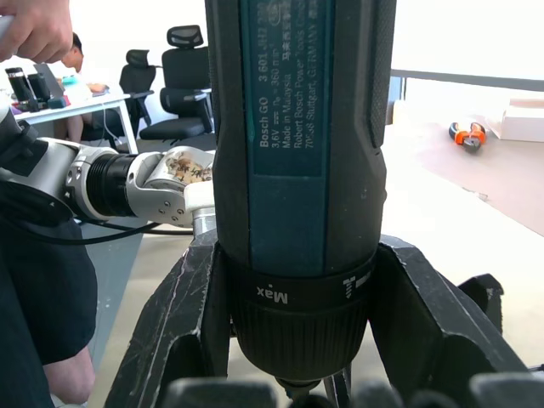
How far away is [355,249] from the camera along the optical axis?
69mm

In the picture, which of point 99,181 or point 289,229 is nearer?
point 289,229

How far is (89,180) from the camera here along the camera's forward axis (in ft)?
0.920

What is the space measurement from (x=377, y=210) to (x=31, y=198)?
0.307 m

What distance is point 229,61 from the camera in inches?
2.39

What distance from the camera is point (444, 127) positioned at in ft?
2.117

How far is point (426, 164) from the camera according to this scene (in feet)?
1.598

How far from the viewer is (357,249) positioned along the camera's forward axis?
0.226ft

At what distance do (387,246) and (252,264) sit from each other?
32mm

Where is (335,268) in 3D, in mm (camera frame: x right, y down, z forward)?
(13, 13, 68)

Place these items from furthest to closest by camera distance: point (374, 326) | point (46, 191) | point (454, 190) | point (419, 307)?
point (454, 190) > point (46, 191) > point (374, 326) > point (419, 307)

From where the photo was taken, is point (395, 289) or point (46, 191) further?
point (46, 191)

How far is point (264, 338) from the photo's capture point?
8.0 cm

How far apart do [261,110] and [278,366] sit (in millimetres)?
63

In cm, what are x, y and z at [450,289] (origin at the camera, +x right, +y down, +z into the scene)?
(3.4, 1.7, 6.4)

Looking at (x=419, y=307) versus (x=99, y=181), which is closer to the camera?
(x=419, y=307)

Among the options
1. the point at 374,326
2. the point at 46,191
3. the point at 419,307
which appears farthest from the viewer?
the point at 46,191

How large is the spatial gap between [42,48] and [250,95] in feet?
1.334

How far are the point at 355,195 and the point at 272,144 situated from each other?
19mm

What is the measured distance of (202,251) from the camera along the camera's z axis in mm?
76

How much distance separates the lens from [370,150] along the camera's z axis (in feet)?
0.208

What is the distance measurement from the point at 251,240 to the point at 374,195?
26mm

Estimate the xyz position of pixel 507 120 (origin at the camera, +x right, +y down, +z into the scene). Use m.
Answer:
(0.381, -0.135, 0.534)
